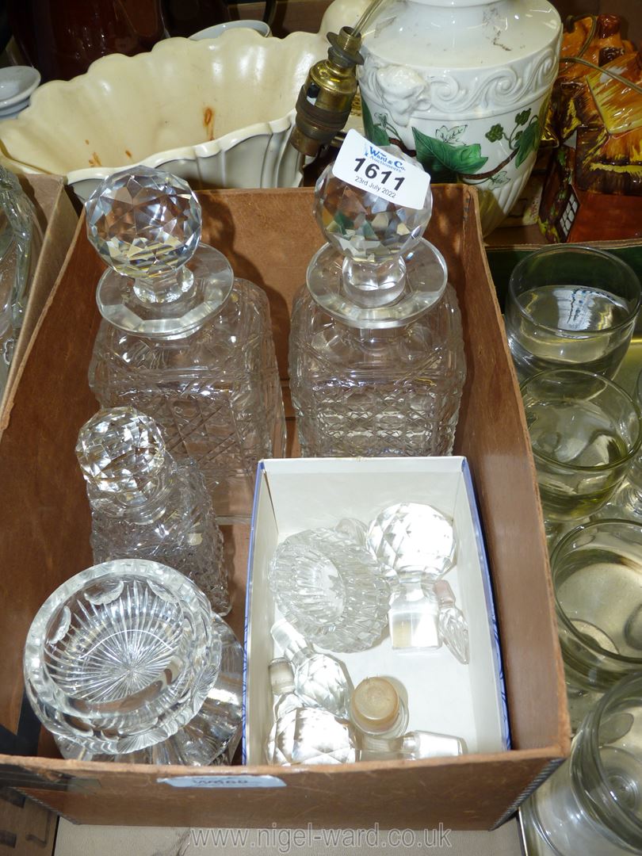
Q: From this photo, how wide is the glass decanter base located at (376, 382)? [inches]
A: Best guess: 3.7 inches.
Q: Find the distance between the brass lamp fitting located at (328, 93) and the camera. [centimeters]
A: The brass lamp fitting located at (328, 93) sits about 57.5 centimeters away.
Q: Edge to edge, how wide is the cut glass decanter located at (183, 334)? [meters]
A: 0.100 meters or so.
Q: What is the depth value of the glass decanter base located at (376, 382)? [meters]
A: The camera is 0.558 meters from the glass decanter base located at (376, 382).
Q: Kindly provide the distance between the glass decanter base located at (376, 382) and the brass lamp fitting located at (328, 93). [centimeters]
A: The distance is about 16.1 centimeters.
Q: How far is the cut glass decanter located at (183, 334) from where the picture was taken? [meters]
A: Around 0.538 meters.
